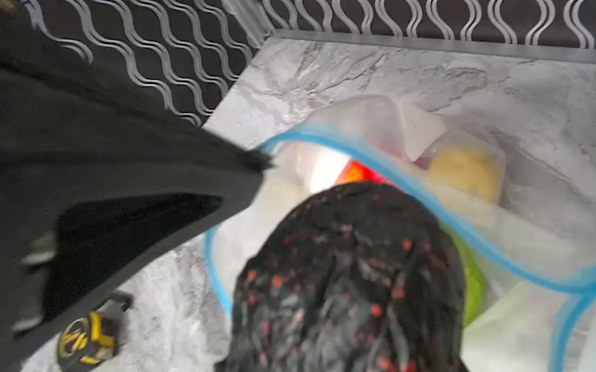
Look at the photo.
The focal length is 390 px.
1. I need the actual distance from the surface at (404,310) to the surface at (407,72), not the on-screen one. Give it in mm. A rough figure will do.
467 mm
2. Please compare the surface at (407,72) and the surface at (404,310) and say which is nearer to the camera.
the surface at (404,310)
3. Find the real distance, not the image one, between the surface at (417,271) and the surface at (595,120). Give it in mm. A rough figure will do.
381 mm
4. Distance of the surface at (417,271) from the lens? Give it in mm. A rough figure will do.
64 mm
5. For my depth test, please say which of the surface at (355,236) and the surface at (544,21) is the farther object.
the surface at (544,21)
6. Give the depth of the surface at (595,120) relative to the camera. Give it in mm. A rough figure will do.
335 mm
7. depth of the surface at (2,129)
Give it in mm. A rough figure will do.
66 mm
